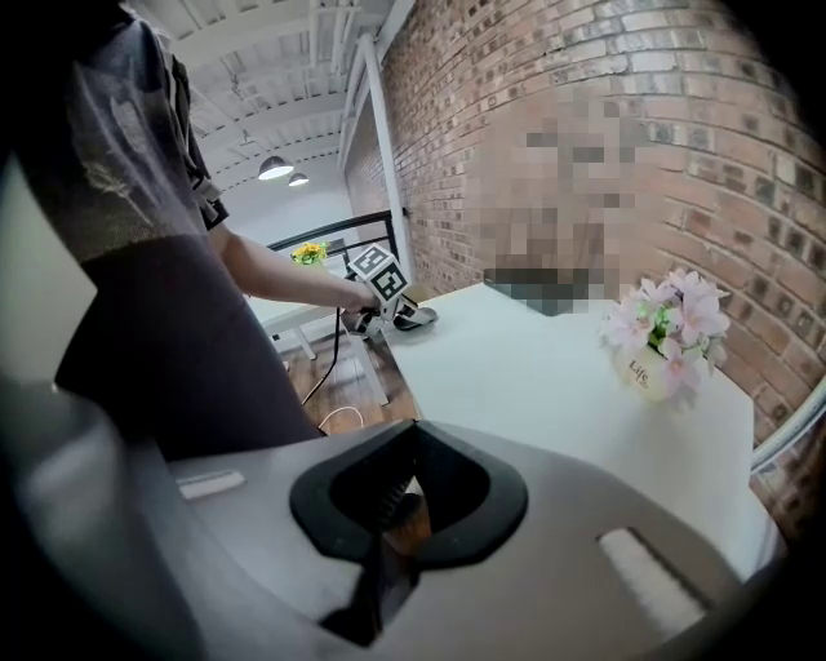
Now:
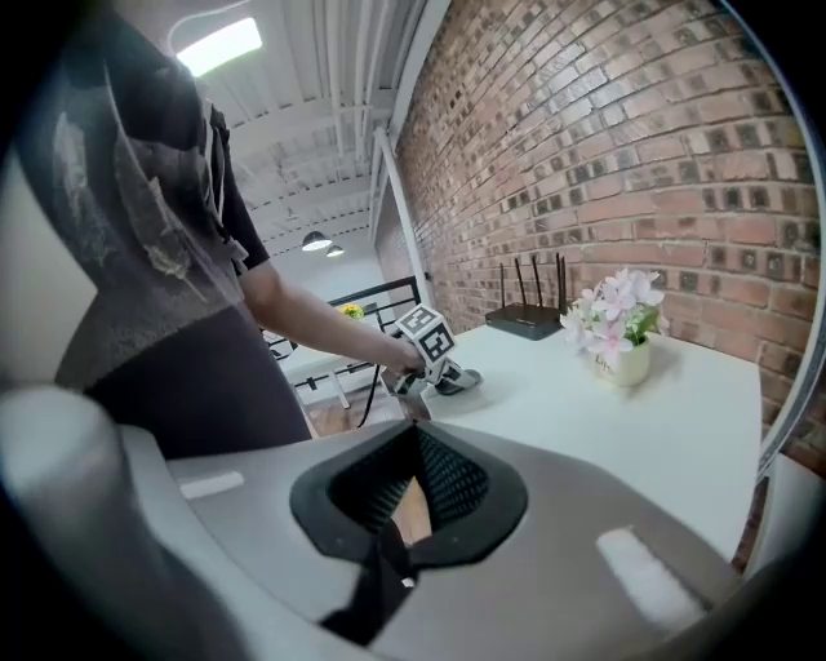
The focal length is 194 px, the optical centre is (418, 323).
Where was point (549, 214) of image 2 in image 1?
[583, 164]
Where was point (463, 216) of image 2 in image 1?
[462, 143]
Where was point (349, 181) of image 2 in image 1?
[319, 98]
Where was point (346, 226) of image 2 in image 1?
[312, 151]
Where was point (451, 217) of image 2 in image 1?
[444, 143]
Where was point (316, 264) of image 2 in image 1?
[275, 194]
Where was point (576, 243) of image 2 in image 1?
[610, 207]
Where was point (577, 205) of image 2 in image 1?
[624, 165]
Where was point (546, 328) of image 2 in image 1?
[561, 304]
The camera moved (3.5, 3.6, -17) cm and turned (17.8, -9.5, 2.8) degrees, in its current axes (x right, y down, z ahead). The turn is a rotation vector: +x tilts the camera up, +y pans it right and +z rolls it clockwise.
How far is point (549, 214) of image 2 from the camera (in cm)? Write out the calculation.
Match in image 1: (583, 164)
Lens distortion: too large to triangulate
Estimated depth ≈ 55.5 cm
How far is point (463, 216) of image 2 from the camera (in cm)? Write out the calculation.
Match in image 1: (462, 143)
Lens distortion: too large to triangulate
Estimated depth ≈ 106.5 cm
